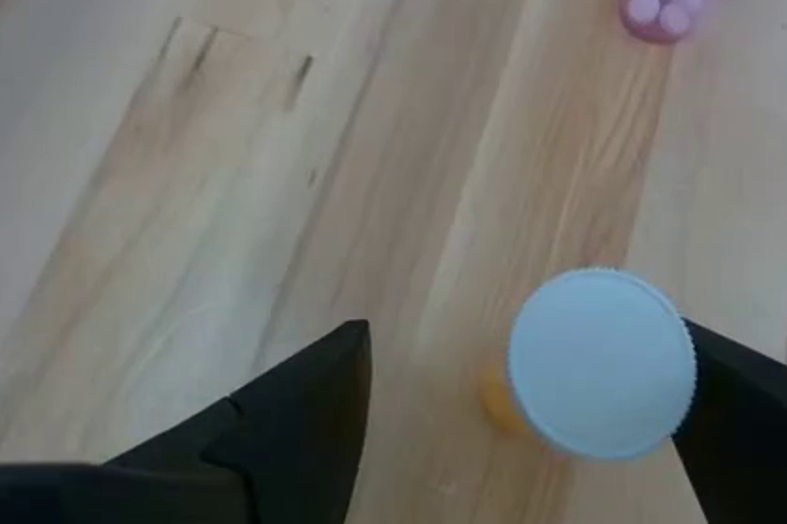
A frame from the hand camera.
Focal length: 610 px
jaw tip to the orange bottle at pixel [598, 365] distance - 3 cm
